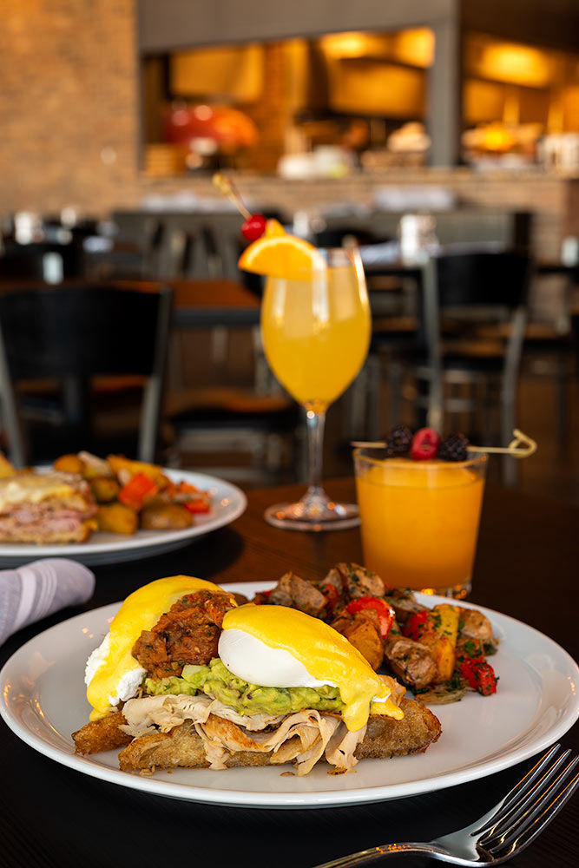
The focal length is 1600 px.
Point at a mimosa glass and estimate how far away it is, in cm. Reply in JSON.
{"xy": [316, 365], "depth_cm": 120.7}
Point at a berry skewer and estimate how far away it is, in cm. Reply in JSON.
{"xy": [444, 448], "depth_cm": 96.2}
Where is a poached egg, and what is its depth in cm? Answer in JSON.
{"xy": [302, 659], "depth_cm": 66.8}
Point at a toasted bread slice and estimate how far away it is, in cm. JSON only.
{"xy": [369, 748], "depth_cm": 68.4}
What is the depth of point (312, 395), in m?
1.22
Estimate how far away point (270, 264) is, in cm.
112.0
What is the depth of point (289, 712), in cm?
67.6
